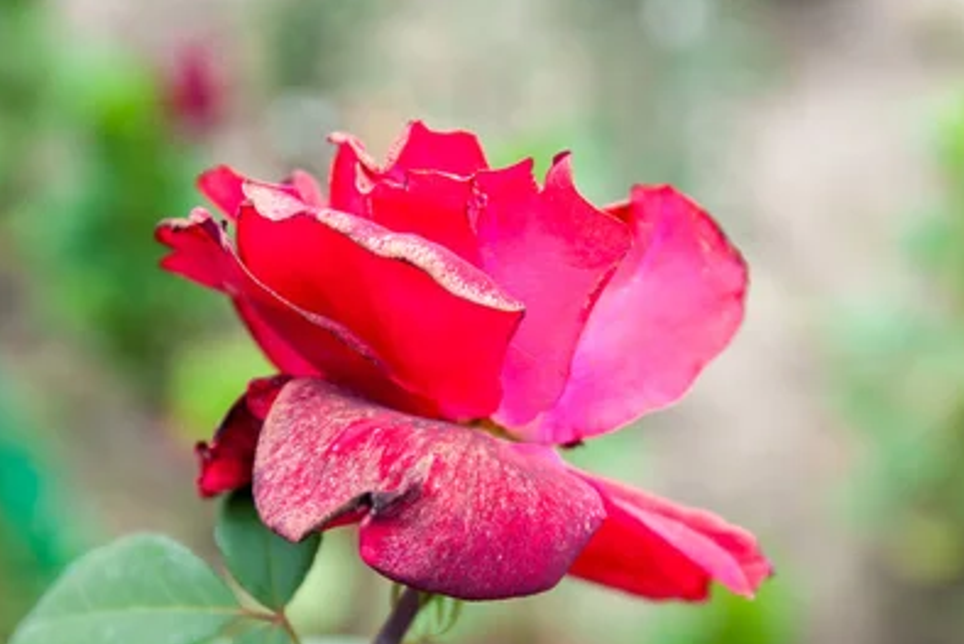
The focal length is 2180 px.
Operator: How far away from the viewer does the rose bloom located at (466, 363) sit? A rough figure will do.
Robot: I'd say 29 centimeters.
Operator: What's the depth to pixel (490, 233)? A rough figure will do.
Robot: I'd say 30 centimeters.
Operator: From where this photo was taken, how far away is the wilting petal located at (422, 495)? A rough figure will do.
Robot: About 28 centimeters from the camera.
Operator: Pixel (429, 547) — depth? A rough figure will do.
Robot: Its depth is about 27 centimeters.
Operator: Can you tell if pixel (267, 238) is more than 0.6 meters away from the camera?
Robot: No
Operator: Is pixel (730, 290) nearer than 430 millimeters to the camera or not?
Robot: Yes
